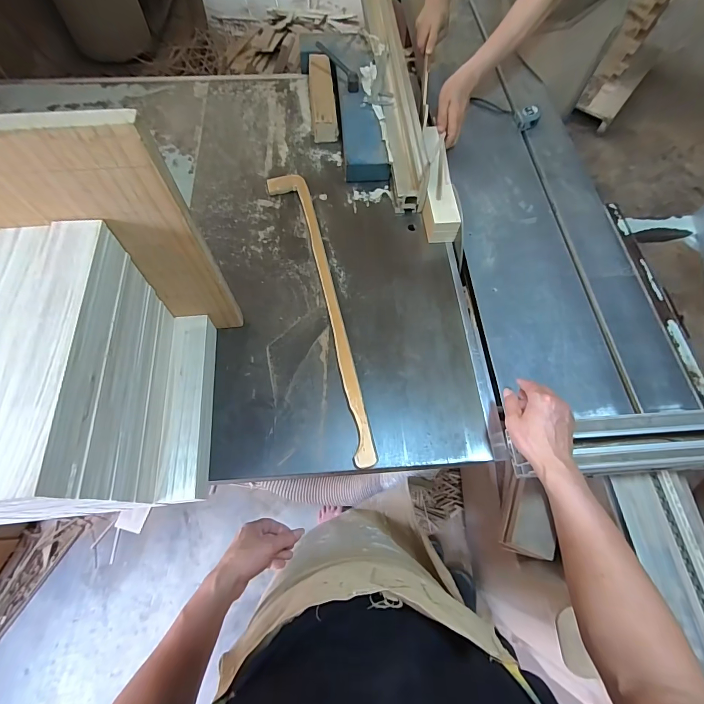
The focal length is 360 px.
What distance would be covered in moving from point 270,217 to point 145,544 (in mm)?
1302

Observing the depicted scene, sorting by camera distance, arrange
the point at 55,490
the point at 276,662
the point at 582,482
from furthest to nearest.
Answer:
the point at 582,482, the point at 55,490, the point at 276,662

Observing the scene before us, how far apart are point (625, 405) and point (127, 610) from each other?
5.314 feet

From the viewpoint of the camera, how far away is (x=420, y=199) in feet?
2.616

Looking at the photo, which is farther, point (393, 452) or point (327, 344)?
point (327, 344)

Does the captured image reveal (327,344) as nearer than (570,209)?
Yes

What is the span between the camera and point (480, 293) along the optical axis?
73.8 cm

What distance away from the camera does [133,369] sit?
478mm

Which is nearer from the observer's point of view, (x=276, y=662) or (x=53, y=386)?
(x=276, y=662)

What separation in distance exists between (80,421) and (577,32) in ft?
4.749

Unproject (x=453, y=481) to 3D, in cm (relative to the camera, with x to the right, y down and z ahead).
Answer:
(39.6, 50.4, 138.3)

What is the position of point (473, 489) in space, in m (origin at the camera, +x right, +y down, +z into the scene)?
(0.416, 0.472, 1.223)

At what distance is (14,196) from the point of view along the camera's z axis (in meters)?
0.392

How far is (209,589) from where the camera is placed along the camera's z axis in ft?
1.516

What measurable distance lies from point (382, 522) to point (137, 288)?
83.7 centimetres

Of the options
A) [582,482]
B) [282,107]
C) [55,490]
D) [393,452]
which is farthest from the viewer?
[282,107]

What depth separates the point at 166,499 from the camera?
516 mm

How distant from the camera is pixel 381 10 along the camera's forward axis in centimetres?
108.1

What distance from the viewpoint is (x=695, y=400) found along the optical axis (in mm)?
649

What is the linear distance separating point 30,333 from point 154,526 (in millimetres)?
1290

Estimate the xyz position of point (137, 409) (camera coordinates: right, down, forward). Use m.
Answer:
(-0.290, 0.077, 0.480)

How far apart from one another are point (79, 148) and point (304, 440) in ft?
1.545

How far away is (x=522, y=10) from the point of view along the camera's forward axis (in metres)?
0.786
